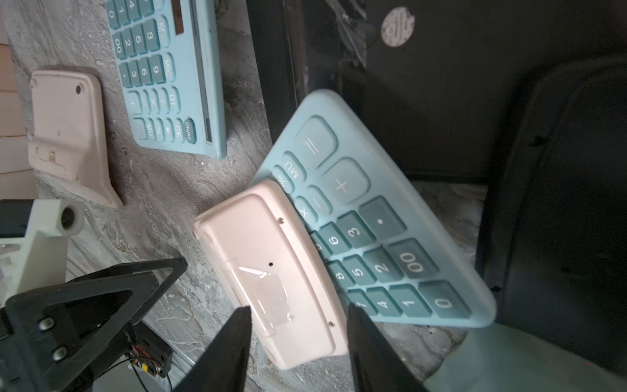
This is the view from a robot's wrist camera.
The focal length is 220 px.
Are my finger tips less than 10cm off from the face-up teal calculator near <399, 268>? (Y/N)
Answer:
Y
